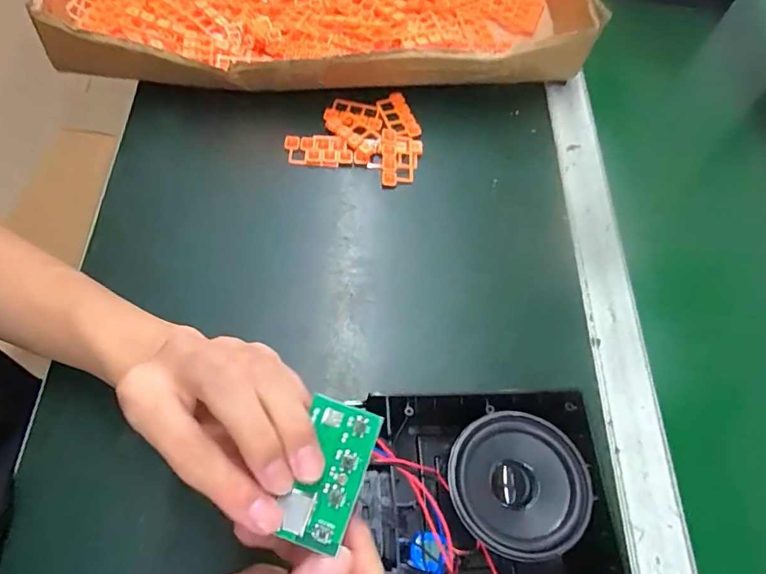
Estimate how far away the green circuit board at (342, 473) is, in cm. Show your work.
Opposite edges: (350, 405), (302, 548)
True span: about 5.9 cm
Span in pixels = sqrt((350 - 302)^2 + (548 - 405)^2) = 151 px
Focal length: about 490 px
Depth = focal length * true span / span in pixels = 490 * 5.9 / 151 = 19.1 cm
